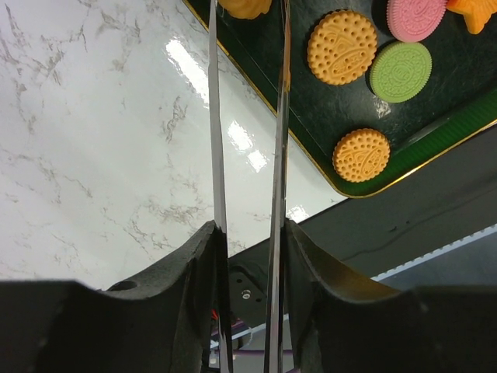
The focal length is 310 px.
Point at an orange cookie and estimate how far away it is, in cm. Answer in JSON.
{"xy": [344, 39], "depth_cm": 20.6}
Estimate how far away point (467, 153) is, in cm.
27.2
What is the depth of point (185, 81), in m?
0.232
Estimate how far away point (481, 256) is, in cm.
34.2
